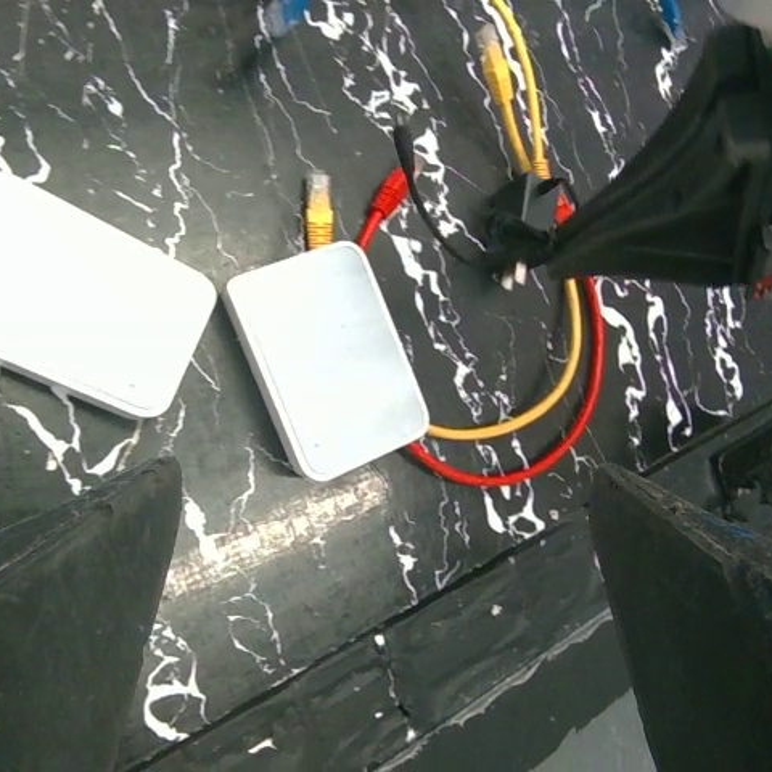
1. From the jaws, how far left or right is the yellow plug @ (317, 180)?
1.4 in left
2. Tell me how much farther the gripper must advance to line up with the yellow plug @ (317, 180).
approx. 9.2 in
